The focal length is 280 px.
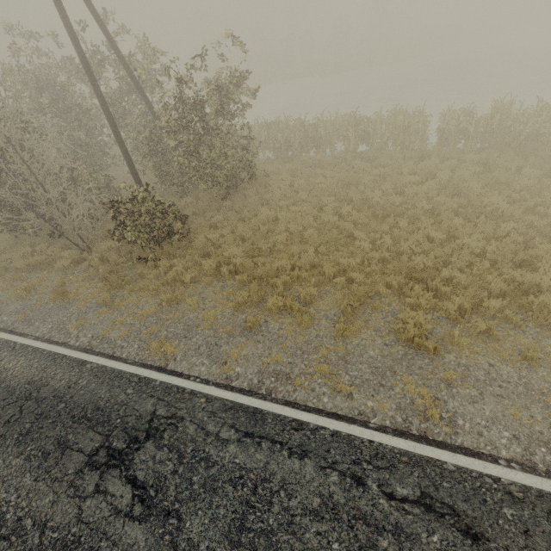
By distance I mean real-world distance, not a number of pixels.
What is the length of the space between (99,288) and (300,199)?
337 inches

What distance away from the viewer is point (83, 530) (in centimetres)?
447

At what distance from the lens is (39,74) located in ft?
46.2

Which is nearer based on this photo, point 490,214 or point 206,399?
point 206,399

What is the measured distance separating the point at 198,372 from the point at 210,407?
105 cm

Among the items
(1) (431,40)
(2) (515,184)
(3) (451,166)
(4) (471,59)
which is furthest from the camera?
(1) (431,40)

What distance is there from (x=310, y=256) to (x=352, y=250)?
1.43 m

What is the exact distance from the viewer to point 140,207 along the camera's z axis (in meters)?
9.41

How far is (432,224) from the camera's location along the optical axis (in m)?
9.61

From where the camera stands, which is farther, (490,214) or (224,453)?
(490,214)

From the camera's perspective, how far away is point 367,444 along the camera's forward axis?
4.79 metres

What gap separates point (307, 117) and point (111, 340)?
2314 cm

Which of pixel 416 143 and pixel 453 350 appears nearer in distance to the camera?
pixel 453 350

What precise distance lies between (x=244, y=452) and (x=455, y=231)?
8598 millimetres

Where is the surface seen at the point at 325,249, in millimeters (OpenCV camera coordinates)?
(1665, -883, 9266)

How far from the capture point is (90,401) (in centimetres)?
625

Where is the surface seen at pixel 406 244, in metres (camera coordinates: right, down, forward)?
(3.83, -0.89, 8.05)

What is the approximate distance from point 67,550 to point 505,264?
10.8m

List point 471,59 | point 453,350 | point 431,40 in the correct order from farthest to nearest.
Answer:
point 431,40
point 471,59
point 453,350

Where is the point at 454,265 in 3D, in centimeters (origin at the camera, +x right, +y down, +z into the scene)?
(503, -28, 775)
